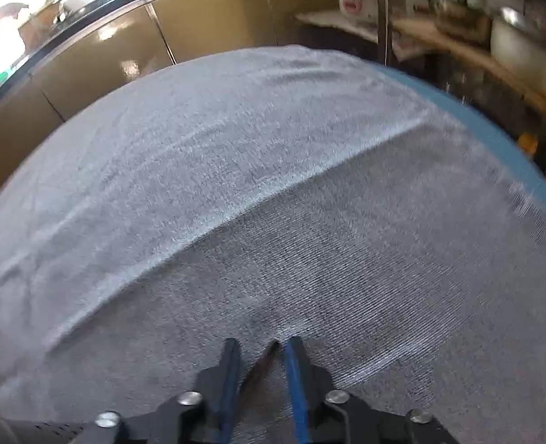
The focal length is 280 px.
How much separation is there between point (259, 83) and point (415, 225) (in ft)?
0.719

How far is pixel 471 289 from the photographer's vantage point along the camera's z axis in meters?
0.127

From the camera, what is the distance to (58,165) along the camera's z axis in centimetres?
28.7

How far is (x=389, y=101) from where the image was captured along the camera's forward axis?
0.227 meters

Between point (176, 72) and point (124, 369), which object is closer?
point (124, 369)

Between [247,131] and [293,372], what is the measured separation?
19.2cm

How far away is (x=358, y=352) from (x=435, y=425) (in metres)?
0.068

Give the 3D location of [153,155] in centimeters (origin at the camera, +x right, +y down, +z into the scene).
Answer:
(-11.0, -6.7, 23.6)

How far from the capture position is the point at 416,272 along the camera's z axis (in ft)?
0.457

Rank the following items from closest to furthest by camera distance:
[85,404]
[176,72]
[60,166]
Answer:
[85,404], [60,166], [176,72]

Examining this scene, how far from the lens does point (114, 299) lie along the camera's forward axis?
0.159m

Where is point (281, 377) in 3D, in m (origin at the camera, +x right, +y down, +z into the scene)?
(0.005, 0.076, 0.121)

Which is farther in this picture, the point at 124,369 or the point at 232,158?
the point at 232,158

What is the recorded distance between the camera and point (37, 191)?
0.885 ft

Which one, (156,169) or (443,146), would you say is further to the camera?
(156,169)

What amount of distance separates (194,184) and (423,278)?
0.555 ft

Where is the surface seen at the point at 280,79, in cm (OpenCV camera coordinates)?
(1.0, -15.9, 27.4)

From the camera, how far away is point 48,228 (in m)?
0.219

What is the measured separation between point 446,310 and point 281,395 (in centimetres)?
10.1

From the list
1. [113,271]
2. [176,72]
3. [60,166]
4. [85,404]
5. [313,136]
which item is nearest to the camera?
[85,404]

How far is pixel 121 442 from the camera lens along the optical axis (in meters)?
0.049

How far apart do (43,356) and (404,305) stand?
26.3 cm

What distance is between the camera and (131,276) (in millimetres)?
167
